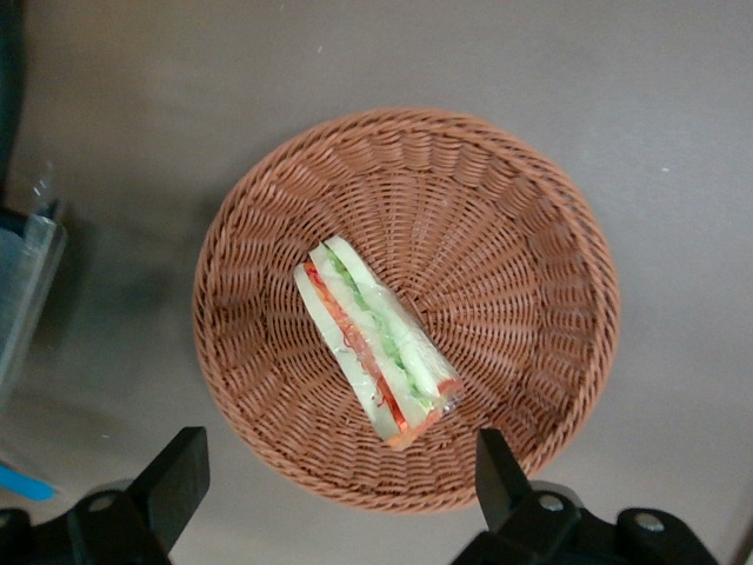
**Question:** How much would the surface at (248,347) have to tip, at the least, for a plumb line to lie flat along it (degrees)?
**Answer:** 30 deg.

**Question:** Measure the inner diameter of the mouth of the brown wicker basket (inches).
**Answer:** 10.8 inches.

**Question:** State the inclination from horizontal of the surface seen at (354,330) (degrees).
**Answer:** 48 deg.

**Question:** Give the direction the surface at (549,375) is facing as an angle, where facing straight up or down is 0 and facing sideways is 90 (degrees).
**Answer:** 59 deg.

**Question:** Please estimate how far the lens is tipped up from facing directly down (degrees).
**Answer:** 13 deg.

